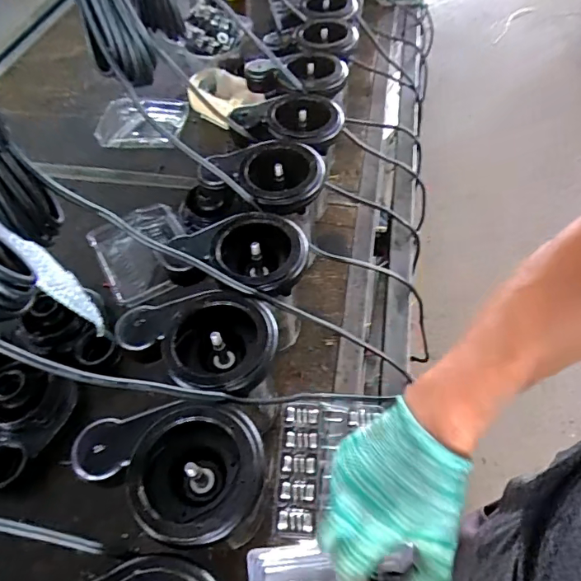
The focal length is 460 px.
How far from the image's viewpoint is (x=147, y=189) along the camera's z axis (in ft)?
2.83

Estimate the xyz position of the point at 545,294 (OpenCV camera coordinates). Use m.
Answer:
(0.206, 0.003, 0.370)

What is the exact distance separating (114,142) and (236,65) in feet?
0.99

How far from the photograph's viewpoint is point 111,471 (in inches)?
15.82

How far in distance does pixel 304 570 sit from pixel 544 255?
34.3 cm

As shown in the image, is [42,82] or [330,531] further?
[42,82]

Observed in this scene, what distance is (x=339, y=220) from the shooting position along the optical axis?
2.626 ft

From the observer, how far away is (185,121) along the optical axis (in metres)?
0.95

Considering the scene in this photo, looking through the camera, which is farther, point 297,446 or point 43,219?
point 297,446

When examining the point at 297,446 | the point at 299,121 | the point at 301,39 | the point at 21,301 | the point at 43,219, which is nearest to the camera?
the point at 21,301

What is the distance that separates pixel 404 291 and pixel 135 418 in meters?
0.45

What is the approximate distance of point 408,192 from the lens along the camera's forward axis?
0.84 metres

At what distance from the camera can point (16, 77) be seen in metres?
1.01

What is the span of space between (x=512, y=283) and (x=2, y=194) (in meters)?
0.43

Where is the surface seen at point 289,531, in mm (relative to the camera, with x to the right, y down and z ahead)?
(-1, 266, 505)

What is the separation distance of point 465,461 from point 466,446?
1.1 cm

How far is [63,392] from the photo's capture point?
596mm

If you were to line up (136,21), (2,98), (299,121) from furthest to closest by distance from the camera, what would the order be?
1. (2,98)
2. (299,121)
3. (136,21)

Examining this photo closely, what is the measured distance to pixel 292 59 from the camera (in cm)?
76.5

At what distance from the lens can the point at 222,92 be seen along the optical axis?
1002 millimetres

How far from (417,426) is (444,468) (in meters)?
0.03

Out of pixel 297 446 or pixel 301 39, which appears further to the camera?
pixel 301 39

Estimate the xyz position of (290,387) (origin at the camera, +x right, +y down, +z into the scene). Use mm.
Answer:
(0, 133, 628)
